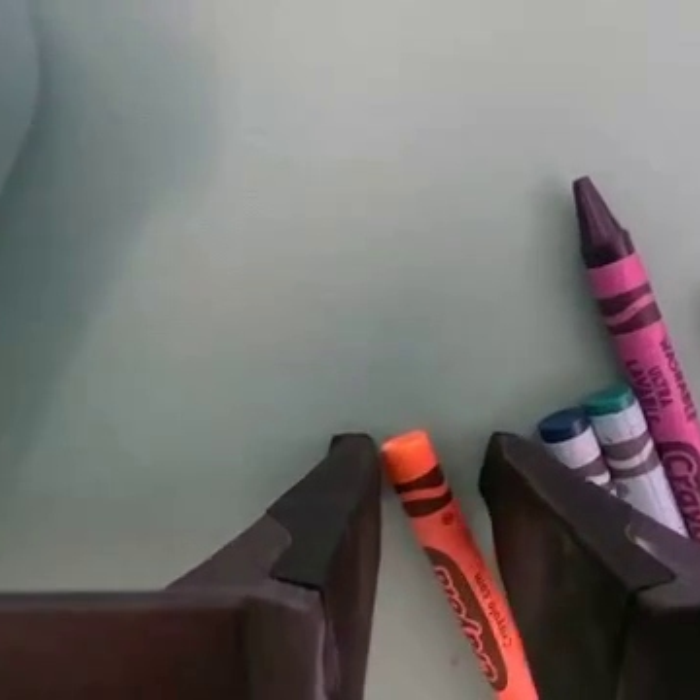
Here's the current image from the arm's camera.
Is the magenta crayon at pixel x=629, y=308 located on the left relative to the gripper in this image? No.
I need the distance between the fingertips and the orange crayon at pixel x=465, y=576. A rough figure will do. Approximately 2 cm.
